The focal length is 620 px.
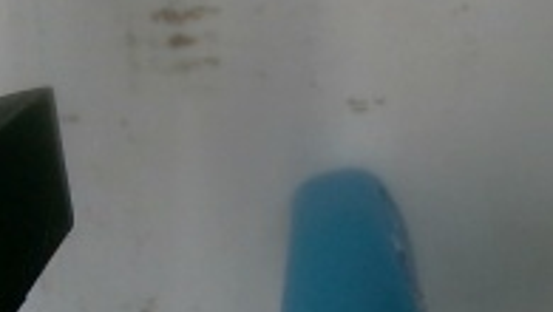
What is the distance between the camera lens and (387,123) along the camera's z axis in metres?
0.268

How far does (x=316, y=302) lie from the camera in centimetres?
18.4

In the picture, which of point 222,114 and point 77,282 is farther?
point 77,282

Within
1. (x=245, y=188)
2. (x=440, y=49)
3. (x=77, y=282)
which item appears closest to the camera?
(x=440, y=49)

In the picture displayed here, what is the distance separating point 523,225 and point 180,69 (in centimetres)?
16.9

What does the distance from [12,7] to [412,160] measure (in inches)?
7.26

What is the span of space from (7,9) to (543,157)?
241mm

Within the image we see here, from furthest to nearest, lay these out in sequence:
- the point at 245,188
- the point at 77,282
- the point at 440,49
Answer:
the point at 77,282 → the point at 245,188 → the point at 440,49

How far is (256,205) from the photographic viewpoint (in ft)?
0.934

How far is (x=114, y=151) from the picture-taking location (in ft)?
0.919

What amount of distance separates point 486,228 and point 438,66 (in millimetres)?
79

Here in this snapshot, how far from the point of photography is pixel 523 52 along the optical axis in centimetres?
25.3

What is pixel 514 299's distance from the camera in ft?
0.961

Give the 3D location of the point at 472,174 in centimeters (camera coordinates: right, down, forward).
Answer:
(8.8, 0.8, 27.3)

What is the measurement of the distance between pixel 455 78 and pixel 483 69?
0.013 meters

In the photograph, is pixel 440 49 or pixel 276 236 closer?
pixel 440 49

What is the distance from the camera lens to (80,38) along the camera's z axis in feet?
0.863

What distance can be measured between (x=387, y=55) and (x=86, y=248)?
0.539 feet

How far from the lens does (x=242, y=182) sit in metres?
0.281

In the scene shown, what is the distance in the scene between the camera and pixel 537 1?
246mm

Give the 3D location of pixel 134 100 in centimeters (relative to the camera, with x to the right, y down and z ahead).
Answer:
(-6.1, -2.5, 27.1)

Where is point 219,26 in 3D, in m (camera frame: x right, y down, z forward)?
(-0.024, -0.055, 0.258)

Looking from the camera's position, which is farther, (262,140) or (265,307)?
(265,307)
